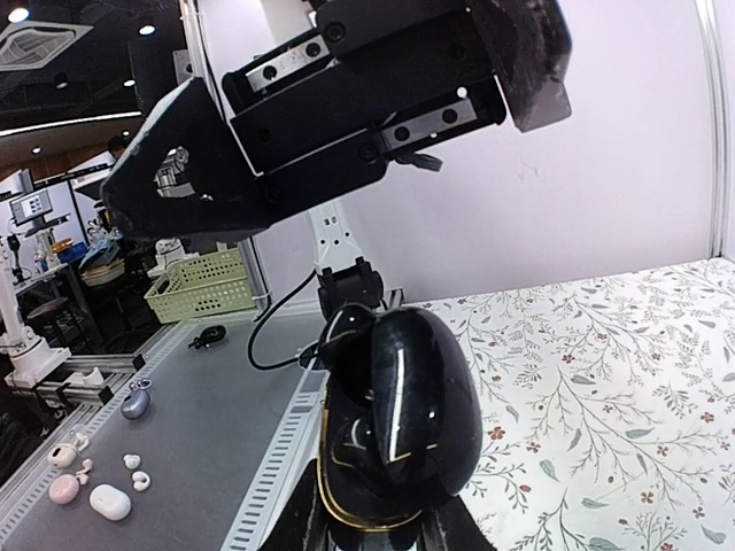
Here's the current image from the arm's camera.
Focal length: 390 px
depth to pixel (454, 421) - 2.6 in
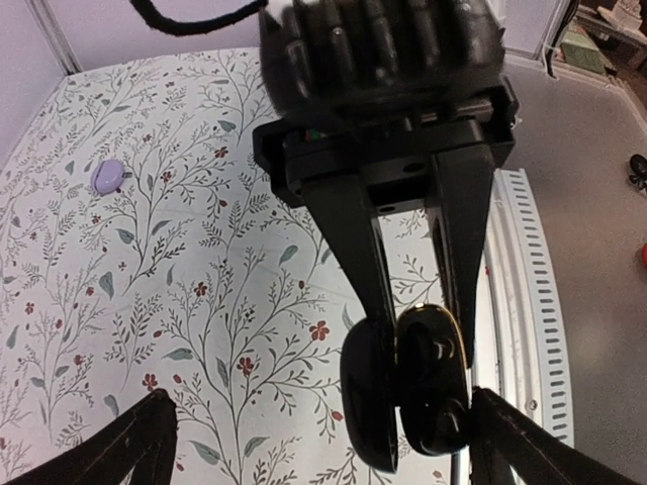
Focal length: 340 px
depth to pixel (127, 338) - 11.7 in
